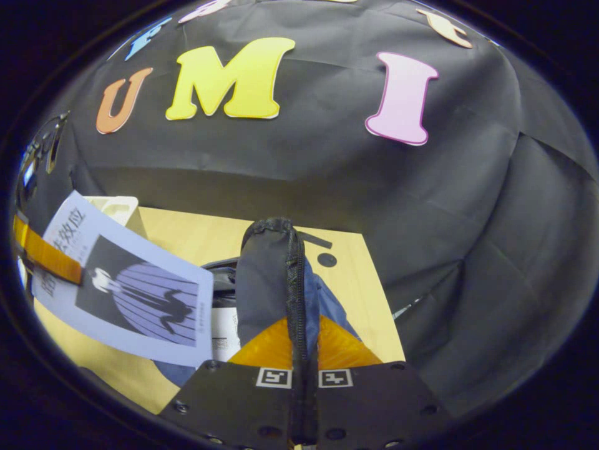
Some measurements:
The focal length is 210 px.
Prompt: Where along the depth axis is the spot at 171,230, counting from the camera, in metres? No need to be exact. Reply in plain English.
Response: From the lens, the spot at 171,230 is about 0.57 m away.

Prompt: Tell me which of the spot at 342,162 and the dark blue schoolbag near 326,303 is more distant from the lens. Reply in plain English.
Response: In this photo, of the spot at 342,162 and the dark blue schoolbag near 326,303, the more distant one is the spot at 342,162.

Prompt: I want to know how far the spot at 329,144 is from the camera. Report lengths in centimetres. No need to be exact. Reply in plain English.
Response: The camera is separated from the spot at 329,144 by 47 cm.

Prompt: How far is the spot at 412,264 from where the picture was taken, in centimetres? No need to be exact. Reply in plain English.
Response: Looking through the camera, the spot at 412,264 is about 66 cm away.

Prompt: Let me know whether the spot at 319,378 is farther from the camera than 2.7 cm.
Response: yes

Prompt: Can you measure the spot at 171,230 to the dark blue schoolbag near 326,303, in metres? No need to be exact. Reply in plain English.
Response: The real-world distance between the spot at 171,230 and the dark blue schoolbag near 326,303 is approximately 0.53 m.

